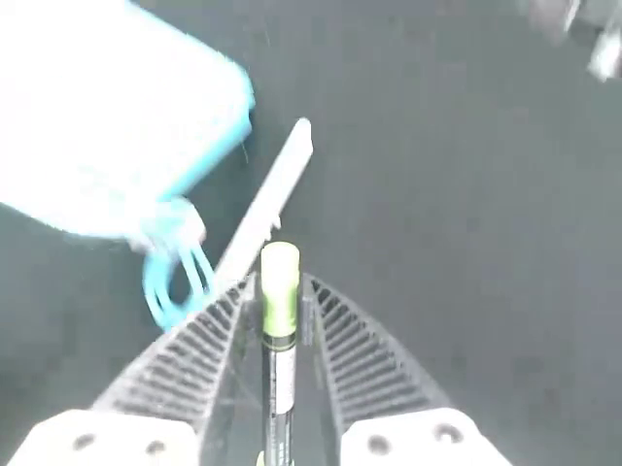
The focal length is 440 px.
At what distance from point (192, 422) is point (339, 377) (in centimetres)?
3.0

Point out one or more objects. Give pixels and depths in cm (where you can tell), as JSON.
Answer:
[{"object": "pouch", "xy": [108, 146]}, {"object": "white pen", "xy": [267, 199], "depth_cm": 32.8}, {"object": "marker", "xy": [280, 282], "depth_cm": 12.7}]

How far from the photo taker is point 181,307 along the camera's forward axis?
0.983 ft

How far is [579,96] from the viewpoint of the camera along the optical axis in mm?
395

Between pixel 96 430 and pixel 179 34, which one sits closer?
pixel 96 430

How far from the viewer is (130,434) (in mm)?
75

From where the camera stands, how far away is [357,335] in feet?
0.345

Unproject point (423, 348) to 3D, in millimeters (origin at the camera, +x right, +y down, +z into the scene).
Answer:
(85, 88, 321)

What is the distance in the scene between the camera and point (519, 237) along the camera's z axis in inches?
13.87

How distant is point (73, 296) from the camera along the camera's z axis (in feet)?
0.955

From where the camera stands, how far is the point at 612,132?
0.390 m

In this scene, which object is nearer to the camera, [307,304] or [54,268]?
[307,304]

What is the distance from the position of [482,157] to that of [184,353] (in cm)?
33.0

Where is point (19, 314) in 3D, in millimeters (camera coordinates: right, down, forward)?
(-182, 56, 282)

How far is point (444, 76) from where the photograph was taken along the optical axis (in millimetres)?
380

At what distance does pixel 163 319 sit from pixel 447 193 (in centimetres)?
23.3

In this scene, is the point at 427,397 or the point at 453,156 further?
the point at 453,156
